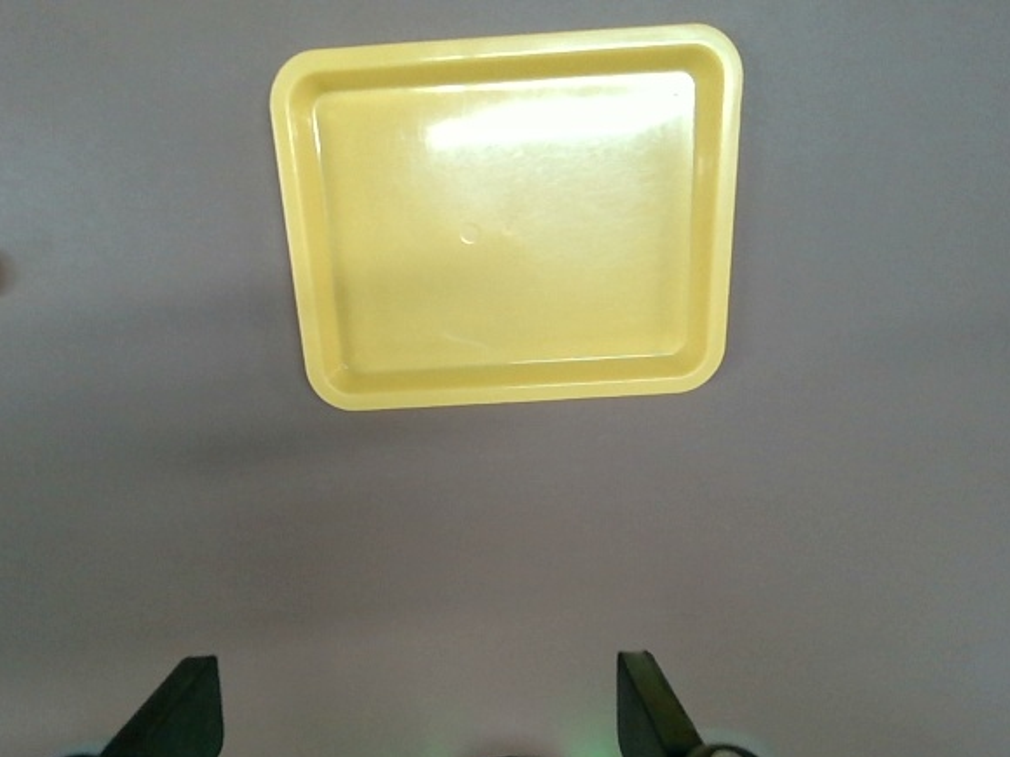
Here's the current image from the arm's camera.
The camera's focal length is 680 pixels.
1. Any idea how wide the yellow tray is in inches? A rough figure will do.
13
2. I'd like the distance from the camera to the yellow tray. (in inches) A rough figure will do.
20
